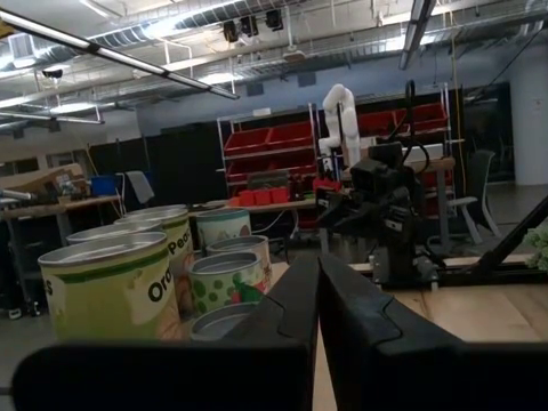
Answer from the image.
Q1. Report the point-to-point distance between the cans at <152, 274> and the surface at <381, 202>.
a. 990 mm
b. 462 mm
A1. b

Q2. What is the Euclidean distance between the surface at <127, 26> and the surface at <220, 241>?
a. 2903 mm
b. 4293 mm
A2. b

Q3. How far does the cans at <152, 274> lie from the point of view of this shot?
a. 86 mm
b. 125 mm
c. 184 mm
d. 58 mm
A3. c

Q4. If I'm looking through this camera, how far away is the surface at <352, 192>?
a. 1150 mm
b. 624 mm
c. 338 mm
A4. b

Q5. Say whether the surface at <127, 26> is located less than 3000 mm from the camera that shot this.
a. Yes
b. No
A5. b

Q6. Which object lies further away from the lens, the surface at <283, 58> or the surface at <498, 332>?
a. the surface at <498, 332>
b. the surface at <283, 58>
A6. b

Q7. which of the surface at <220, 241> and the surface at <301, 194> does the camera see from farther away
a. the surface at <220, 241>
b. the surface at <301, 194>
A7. b

